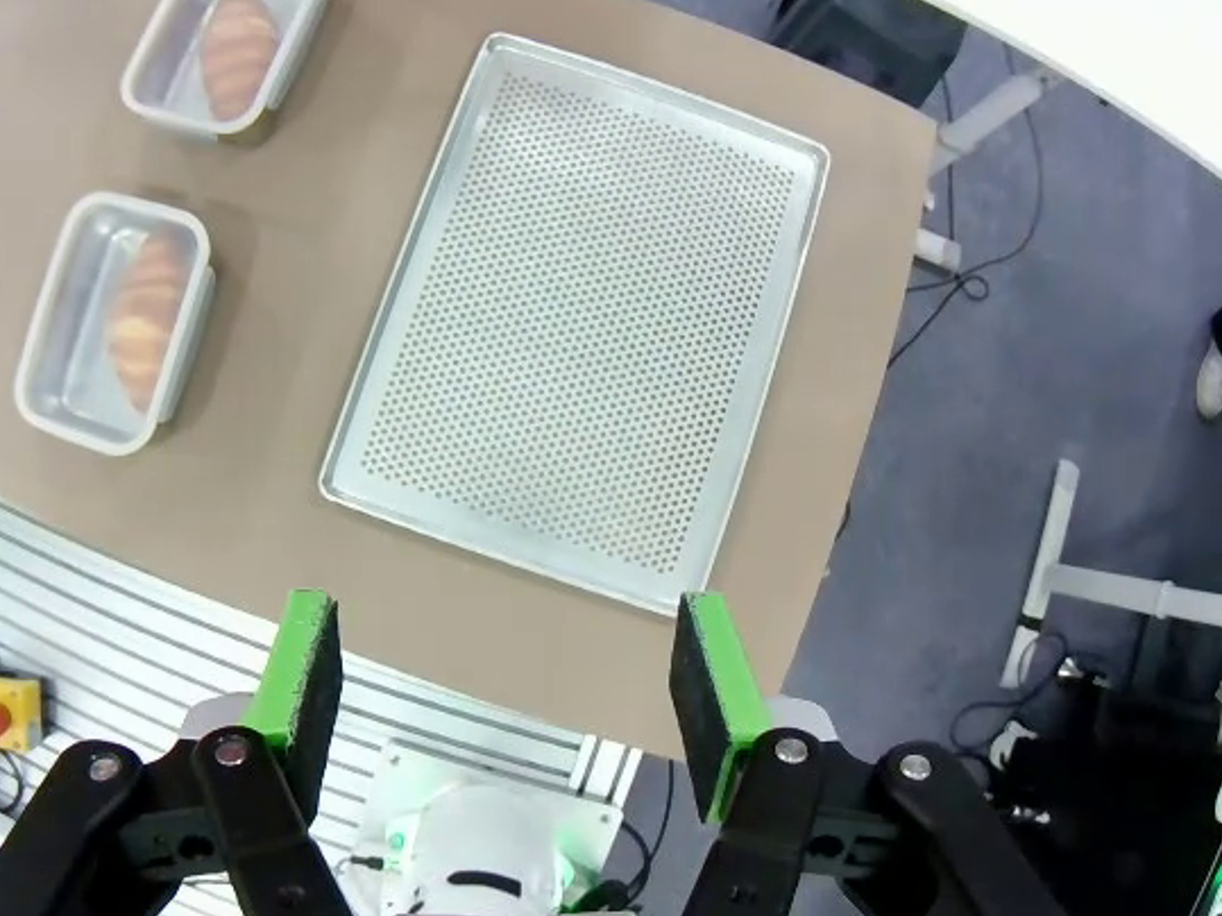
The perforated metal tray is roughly 309 mm across.
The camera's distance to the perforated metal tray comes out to 637 mm.
